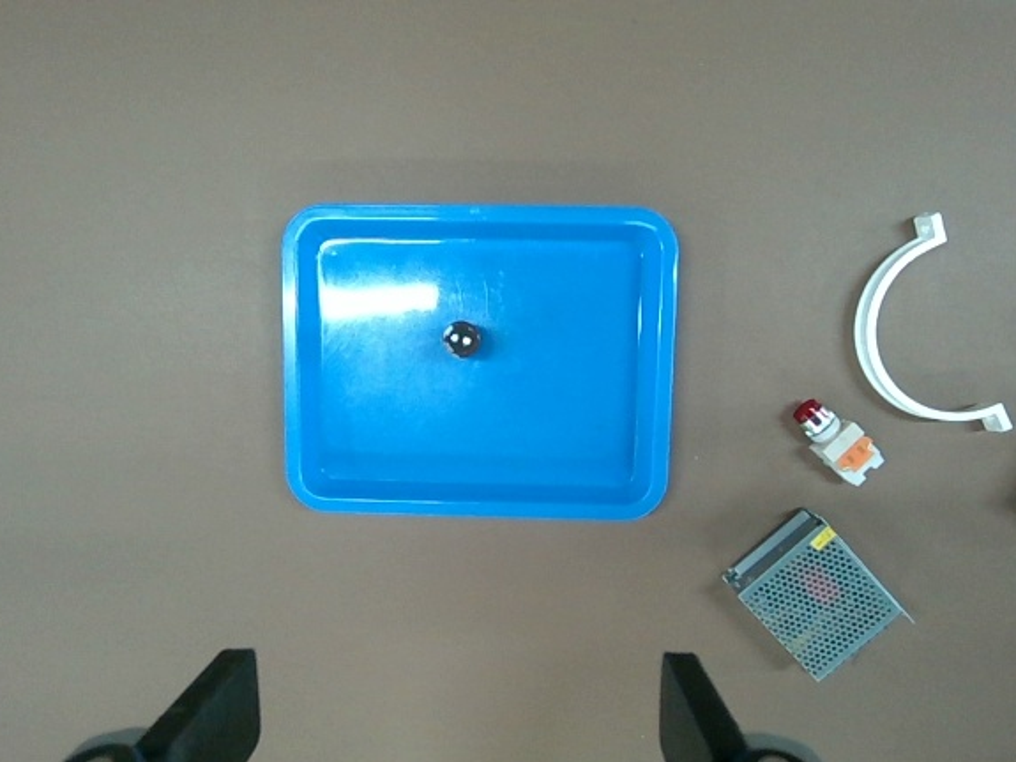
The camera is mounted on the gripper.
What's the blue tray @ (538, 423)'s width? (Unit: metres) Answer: Maybe 0.334m.
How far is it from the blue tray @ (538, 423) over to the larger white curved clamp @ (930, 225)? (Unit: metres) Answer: About 0.370m, straight-line.
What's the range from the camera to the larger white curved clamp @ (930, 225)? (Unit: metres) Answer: It's 0.570m away.
